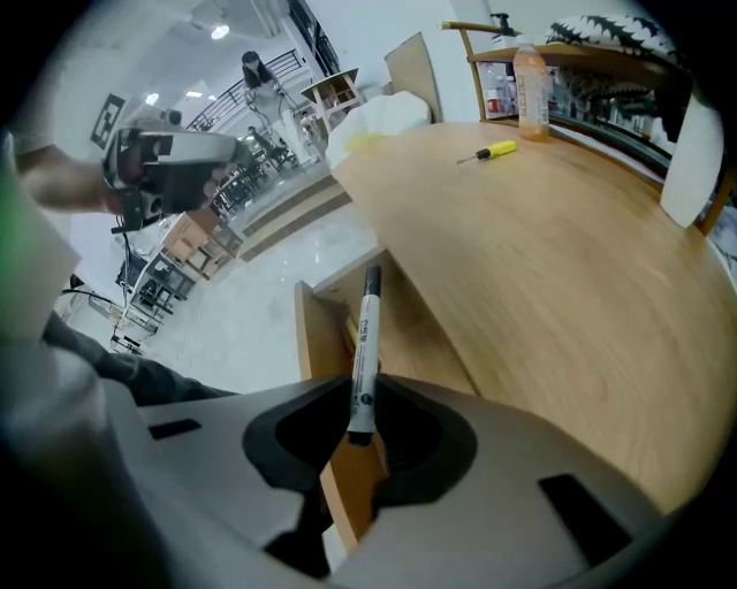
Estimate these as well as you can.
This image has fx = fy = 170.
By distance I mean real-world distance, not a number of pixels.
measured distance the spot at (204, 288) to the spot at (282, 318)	6 feet.
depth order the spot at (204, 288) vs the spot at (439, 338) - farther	The spot at (204, 288).
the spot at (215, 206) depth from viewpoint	8 feet.
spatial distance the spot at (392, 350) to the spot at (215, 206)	12 feet.
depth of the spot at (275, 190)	6 feet.
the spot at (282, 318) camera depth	3 feet.
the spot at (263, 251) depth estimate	5 feet.
